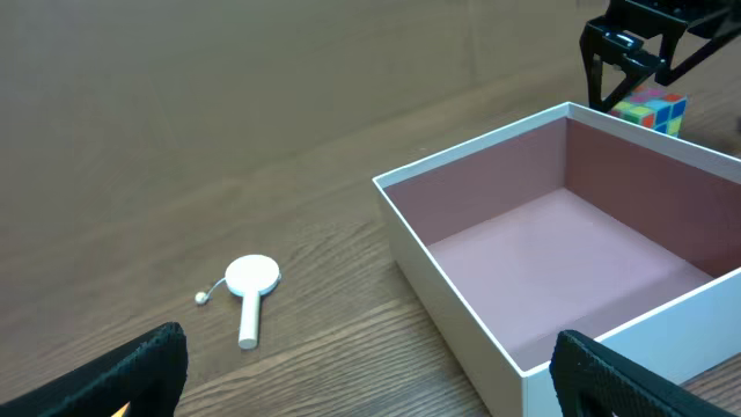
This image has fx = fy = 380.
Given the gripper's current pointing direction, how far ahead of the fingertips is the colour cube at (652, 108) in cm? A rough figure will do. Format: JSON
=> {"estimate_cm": 29}
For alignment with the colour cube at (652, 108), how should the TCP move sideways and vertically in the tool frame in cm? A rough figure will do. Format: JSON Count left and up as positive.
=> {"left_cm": -27, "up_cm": 0}
